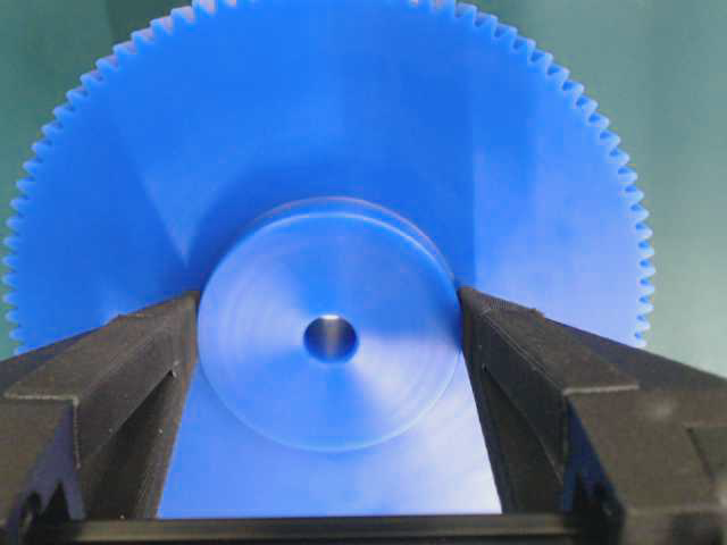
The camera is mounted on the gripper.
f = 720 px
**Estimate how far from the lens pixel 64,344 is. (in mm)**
about 124mm

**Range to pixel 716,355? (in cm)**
about 31.2cm

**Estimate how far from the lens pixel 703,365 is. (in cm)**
about 31.4cm

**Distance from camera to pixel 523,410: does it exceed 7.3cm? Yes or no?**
yes

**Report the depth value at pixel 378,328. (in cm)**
about 16.3cm

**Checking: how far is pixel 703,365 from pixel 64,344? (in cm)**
about 28.0cm

